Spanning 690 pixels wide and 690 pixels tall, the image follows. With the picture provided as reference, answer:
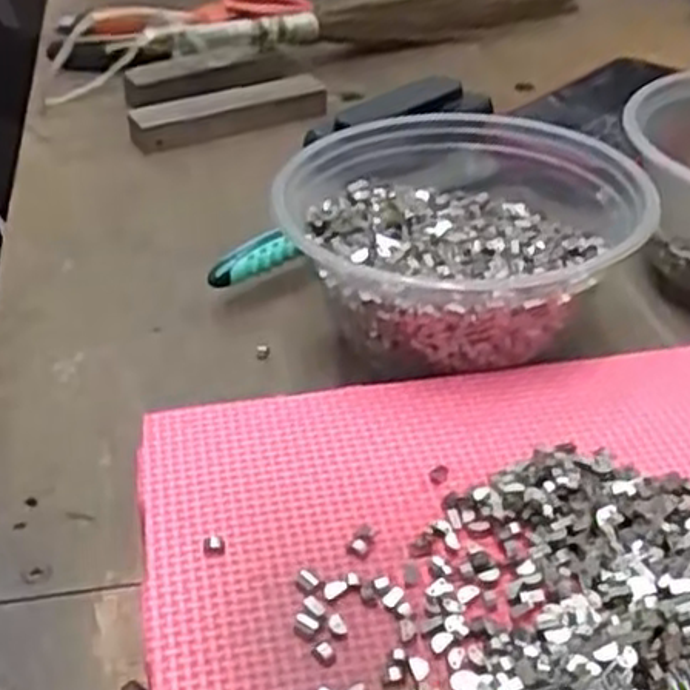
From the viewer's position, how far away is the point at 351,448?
327 millimetres

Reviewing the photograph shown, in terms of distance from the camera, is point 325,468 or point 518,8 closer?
point 325,468

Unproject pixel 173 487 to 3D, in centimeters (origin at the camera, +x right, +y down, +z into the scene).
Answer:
(-5.3, 4.4, 31.2)

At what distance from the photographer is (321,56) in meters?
0.675

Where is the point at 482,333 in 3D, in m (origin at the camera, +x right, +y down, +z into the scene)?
(0.047, -0.004, 0.347)

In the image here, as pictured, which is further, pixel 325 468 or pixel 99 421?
pixel 99 421

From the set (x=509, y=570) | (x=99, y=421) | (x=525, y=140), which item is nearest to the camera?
(x=509, y=570)

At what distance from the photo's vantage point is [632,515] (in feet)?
0.948

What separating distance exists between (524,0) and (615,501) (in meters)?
0.521

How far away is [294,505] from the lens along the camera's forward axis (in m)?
0.303

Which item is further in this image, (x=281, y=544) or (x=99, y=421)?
(x=99, y=421)

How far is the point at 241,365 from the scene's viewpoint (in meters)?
0.394

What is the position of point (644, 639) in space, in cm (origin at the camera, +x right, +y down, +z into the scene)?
(7.5, 7.4, 25.1)

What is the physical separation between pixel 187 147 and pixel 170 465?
28.2 cm

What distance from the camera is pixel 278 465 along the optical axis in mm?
320

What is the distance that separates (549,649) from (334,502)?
8.0 centimetres

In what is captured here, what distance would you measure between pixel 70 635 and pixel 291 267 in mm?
200

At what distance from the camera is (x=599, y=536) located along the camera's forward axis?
0.284 metres

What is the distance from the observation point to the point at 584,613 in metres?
0.264

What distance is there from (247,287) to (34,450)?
11.8cm

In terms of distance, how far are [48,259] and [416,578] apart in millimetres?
260

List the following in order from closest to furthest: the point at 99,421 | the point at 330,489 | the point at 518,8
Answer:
the point at 330,489
the point at 99,421
the point at 518,8

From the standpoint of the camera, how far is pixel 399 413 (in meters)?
0.343
